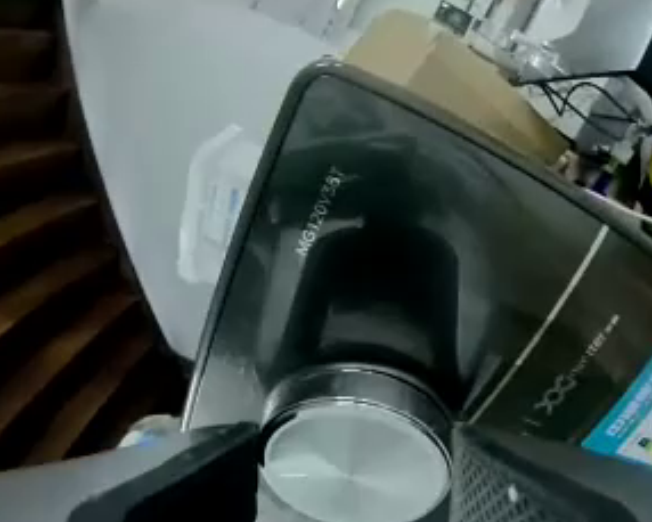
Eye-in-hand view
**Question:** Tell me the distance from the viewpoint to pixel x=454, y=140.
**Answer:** roughly 0.079 metres

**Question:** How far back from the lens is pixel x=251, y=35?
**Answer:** roughly 1.427 metres

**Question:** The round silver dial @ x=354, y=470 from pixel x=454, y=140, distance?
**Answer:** roughly 0.097 metres

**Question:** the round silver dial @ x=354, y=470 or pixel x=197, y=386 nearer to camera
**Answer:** the round silver dial @ x=354, y=470

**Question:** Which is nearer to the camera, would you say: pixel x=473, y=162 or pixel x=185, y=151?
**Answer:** pixel x=473, y=162

